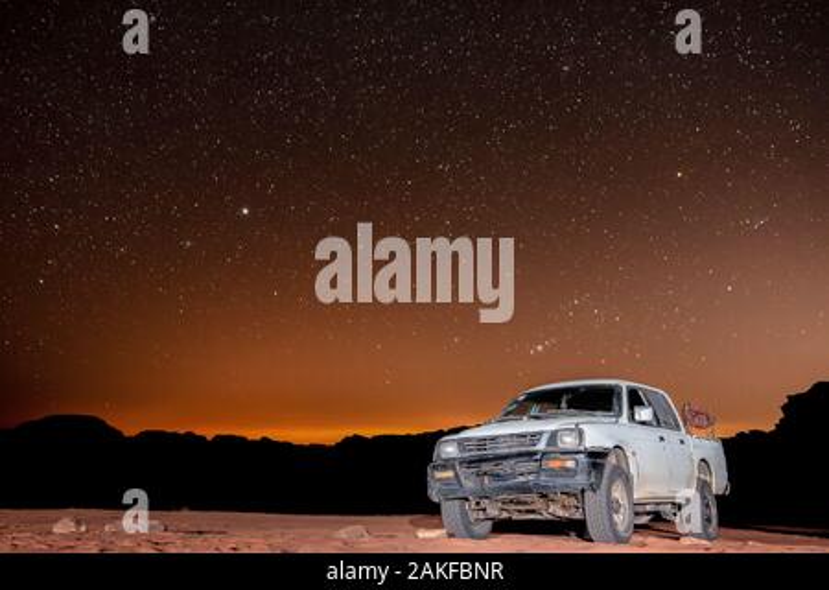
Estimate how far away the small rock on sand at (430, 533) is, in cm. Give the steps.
Edges: (415, 533), (446, 533)
Physical size ≈ 38.7 cm
Apparent size = 446 - 415 = 31 px
Focal length ≈ 1010 px
Distance from the camera = focal length * physical size / apparent size = 1010 * 38.7 / 31 = 1260.9 cm
